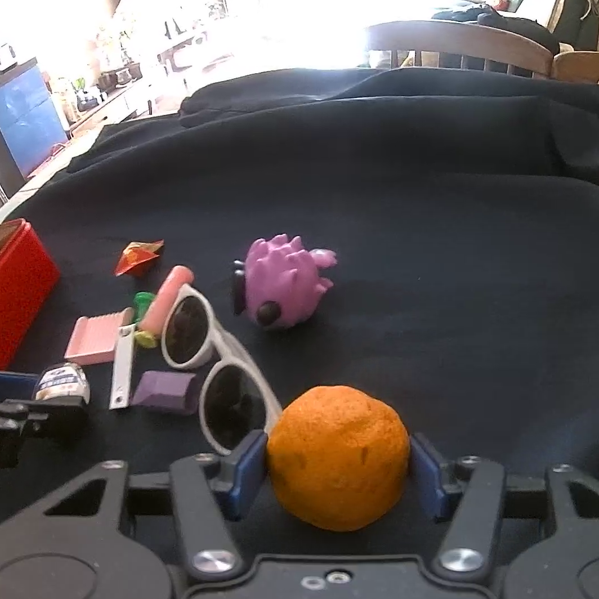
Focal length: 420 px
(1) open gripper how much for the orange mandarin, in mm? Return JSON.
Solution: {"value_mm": 43}
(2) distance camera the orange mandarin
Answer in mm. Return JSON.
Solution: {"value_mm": 111}
